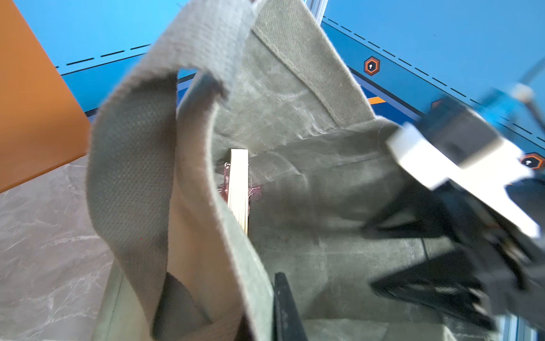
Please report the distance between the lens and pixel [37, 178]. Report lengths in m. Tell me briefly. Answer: 0.352 m from the camera.
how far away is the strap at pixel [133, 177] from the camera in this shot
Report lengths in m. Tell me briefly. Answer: Approximately 0.080 m.
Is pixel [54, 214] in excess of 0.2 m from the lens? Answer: yep
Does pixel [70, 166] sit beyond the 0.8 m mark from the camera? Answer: nope
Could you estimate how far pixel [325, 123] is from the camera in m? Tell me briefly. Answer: It's 0.192 m away.
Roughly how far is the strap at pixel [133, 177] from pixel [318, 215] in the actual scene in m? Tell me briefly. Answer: Somewhere around 0.239 m.
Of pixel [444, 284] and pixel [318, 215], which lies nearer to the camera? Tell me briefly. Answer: It looks like pixel [444, 284] is nearer.
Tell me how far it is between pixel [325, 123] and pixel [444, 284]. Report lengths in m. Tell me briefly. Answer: approx 0.144 m
